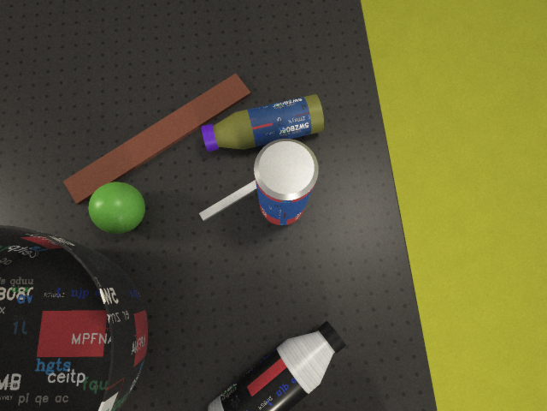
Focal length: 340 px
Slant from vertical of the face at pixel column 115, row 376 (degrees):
0°
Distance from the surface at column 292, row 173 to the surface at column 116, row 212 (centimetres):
19 cm
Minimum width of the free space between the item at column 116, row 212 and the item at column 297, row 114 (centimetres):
9 cm
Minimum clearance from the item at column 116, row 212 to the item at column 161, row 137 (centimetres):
2 cm
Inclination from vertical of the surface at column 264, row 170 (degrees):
90°
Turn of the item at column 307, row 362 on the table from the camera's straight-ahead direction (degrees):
52°
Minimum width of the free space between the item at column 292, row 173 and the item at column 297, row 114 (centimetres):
4 cm
